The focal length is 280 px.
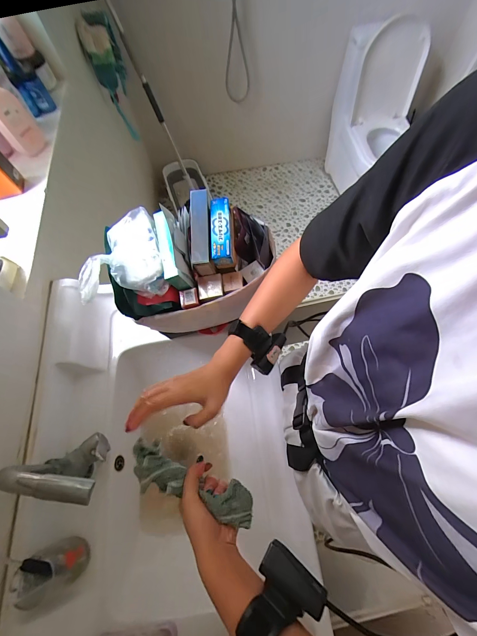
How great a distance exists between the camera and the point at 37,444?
1.641ft

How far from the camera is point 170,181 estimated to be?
181.6cm

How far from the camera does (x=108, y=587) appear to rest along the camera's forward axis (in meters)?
0.452

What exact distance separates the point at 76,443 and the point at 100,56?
4.433 feet

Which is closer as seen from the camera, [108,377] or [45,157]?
[108,377]

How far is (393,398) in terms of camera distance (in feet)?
0.704

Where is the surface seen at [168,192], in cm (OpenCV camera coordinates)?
(-46.8, -83.9, 186.8)

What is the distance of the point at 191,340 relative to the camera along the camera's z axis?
649 mm

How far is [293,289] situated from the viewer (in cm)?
40.4

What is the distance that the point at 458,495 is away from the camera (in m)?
0.163

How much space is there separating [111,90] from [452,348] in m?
1.573

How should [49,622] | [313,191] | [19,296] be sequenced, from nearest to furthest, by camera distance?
[49,622], [19,296], [313,191]

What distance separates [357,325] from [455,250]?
0.094 m

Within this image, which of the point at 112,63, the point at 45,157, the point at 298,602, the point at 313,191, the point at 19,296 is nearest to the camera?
the point at 298,602

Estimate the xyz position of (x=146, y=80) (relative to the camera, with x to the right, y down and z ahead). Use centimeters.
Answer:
(-41.7, -107.7, 127.6)

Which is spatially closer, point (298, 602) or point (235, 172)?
point (298, 602)

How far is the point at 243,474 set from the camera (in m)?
0.594

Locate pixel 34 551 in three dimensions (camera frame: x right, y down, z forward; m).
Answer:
(-0.331, 0.379, 0.442)

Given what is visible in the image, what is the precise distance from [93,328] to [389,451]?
614mm

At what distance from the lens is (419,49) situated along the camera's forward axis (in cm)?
135.2

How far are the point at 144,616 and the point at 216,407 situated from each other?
386 mm

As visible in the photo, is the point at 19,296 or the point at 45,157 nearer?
the point at 19,296

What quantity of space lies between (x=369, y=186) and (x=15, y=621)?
2.396ft
